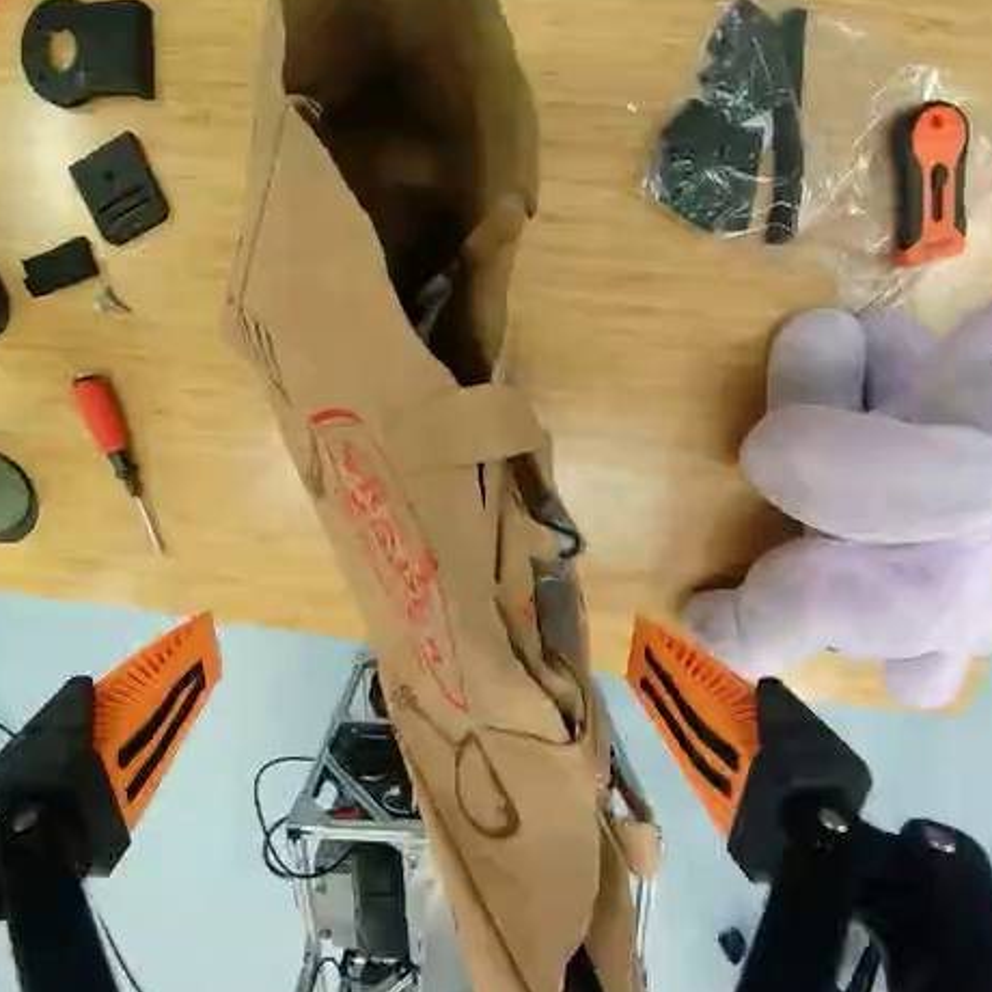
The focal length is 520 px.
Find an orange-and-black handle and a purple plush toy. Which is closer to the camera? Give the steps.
Orange-and-black handle: at (928, 132), depth ≈ 33.7 cm
Purple plush toy: at (917, 449), depth ≈ 26.7 cm
Compare the depths: 26.7 < 33.7
Closer: purple plush toy
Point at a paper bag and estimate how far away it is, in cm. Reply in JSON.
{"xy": [395, 337], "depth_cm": 15.5}
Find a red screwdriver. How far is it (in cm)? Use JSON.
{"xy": [93, 391], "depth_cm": 43.9}
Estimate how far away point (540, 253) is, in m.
0.400
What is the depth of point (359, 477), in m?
0.300
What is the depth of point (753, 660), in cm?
41.4
